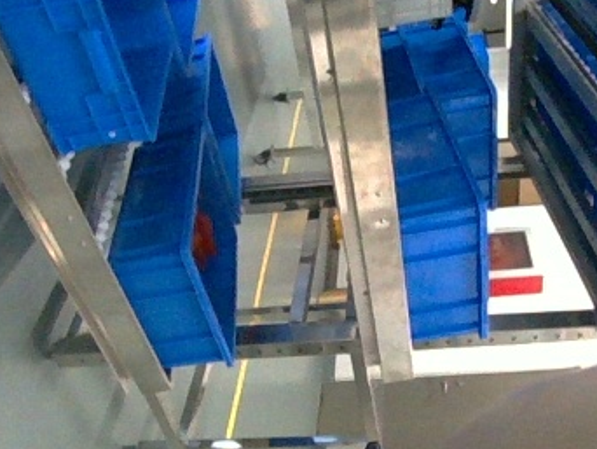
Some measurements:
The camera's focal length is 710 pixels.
Query: In this picture, how far from the camera is the surface at (369,205) in cm?
Result: The depth of the surface at (369,205) is 117.5 centimeters.
Query: In this picture, how far from the camera is the surface at (61,42) in cm?
Result: The depth of the surface at (61,42) is 113.4 centimeters.
Query: In this picture, how far from the camera is the surface at (575,130) in cm?
Result: The depth of the surface at (575,130) is 160.5 centimeters.
Query: In this picture, how far from the camera is the surface at (107,191) in cm?
Result: The depth of the surface at (107,191) is 151.0 centimeters.
Query: In this picture, how far from the camera is the surface at (341,184) in cm?
Result: The depth of the surface at (341,184) is 115.8 centimeters.
Query: In this picture, how far from the camera is the surface at (583,390) in cm?
Result: The depth of the surface at (583,390) is 7.3 centimeters.
Query: depth from camera for the surface at (206,168)
Report lengths in cm.
Result: The surface at (206,168) has a depth from the camera of 181.2 centimeters.
